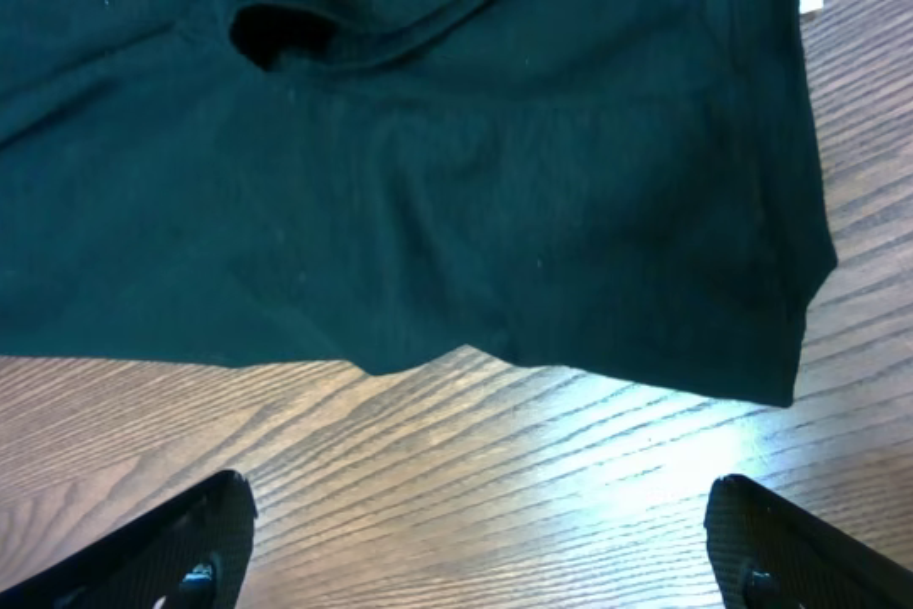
planar gripper move to the black fabric @ (376, 183): left 0.04 meters, up 0.02 meters
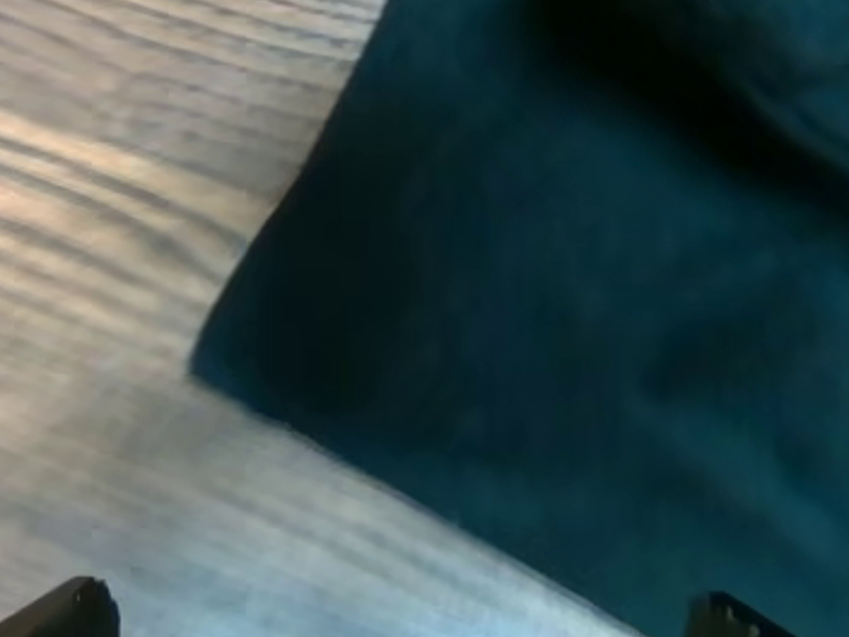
planar gripper move to the fabric @ (703, 281): right 0.05 meters, up 0.02 meters
